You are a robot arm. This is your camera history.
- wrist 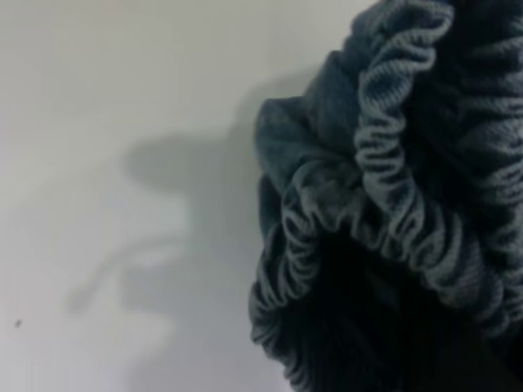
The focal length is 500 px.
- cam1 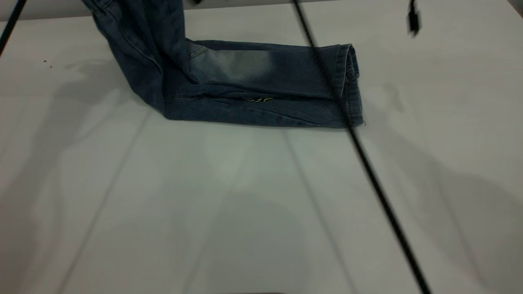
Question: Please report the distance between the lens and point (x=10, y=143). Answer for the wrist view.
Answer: Approximately 10.9 in

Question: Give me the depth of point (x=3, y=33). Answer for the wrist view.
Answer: Approximately 11.2 in

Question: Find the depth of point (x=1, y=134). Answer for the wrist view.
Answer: Approximately 10.9 in

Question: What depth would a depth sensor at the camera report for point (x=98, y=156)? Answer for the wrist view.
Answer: Approximately 11.0 in

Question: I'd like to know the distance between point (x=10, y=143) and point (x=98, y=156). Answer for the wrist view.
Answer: Approximately 1.8 in

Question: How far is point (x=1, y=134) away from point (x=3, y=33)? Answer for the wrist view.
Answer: Approximately 2.3 in

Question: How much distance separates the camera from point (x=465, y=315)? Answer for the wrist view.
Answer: Approximately 4.2 in

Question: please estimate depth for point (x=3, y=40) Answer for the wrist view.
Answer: Approximately 11.2 in

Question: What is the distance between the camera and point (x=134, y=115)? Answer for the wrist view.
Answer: Approximately 11.2 in

